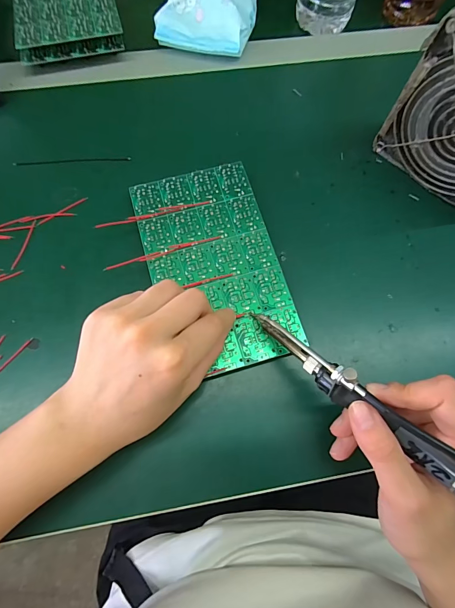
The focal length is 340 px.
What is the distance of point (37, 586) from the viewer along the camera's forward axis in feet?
2.729

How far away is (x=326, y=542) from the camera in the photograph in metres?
0.334

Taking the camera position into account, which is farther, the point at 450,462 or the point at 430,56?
the point at 430,56

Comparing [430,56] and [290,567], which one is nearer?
[430,56]

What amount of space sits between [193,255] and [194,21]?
0.879 ft

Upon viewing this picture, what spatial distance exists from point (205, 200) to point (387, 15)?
35.2cm

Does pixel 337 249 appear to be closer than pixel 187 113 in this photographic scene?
Yes

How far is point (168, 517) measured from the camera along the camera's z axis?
36.8 cm

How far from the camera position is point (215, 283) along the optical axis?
0.270m

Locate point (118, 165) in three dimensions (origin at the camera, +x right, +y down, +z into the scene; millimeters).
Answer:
(-102, -130, 317)

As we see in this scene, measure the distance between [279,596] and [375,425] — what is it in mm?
192

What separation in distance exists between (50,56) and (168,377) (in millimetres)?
359

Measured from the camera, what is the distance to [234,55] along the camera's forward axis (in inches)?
13.82

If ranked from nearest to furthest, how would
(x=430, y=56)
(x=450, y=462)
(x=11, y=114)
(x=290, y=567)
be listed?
(x=450, y=462)
(x=430, y=56)
(x=290, y=567)
(x=11, y=114)

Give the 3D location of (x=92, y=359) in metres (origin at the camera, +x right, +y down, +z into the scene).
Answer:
(-0.077, 0.032, 0.195)

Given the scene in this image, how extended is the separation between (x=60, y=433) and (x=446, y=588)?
0.242 metres

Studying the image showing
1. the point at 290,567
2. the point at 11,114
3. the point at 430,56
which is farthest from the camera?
the point at 11,114

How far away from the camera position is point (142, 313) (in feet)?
0.641

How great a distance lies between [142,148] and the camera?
324mm

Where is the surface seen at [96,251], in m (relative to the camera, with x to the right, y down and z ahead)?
(-0.113, -0.045, 0.292)

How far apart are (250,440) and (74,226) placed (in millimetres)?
231

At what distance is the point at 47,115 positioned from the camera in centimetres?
33.5

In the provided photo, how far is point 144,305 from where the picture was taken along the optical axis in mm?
201
